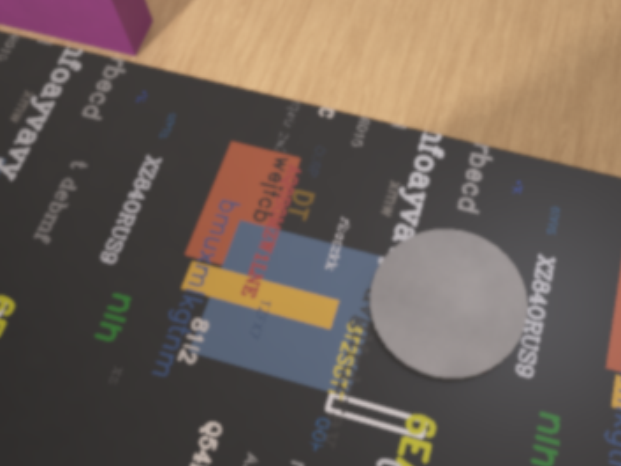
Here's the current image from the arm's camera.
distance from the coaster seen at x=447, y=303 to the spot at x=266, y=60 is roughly 1275 millimeters
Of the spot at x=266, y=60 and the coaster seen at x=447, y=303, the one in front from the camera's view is the coaster seen at x=447, y=303.
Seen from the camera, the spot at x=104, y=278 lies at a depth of 459 millimeters.
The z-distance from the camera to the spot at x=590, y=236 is 451 millimeters.
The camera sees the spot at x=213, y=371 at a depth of 430 millimeters.
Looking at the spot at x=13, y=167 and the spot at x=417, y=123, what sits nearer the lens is the spot at x=13, y=167.
